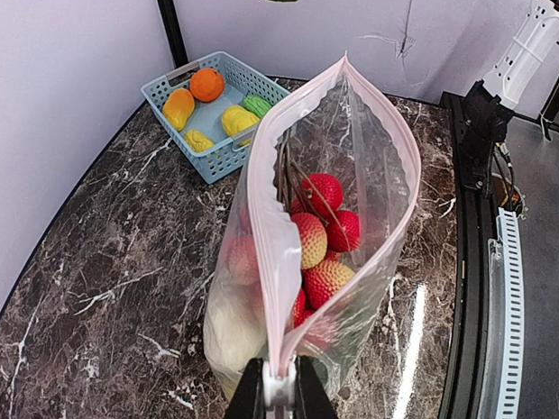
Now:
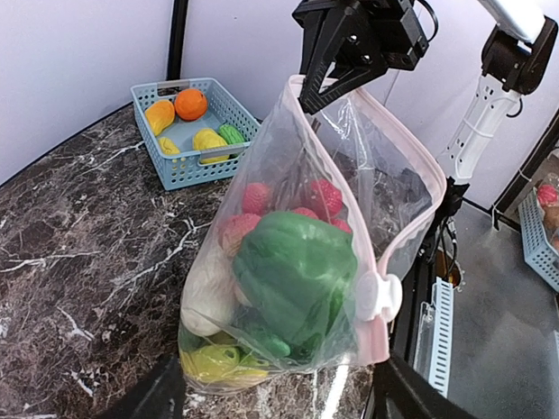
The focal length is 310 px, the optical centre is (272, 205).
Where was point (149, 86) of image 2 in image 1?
[158, 81]
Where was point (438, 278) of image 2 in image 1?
[500, 209]
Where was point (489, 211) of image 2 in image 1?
[537, 121]
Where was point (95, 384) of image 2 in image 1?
[192, 397]
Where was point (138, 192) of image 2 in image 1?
[182, 194]
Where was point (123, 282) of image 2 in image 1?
[193, 292]
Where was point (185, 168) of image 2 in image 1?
[221, 158]
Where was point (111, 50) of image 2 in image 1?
[107, 58]
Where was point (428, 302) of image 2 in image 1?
[495, 238]
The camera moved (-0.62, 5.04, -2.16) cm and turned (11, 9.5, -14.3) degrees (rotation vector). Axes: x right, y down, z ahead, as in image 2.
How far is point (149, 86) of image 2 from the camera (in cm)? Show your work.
Match in image 1: (158, 81)
Lens distortion: too large to triangulate
Depth by eye ≈ 62.8 cm
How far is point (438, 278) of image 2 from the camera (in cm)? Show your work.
Match in image 1: (500, 209)
Lens distortion: too large to triangulate
Depth by eye ≈ 50.6 cm
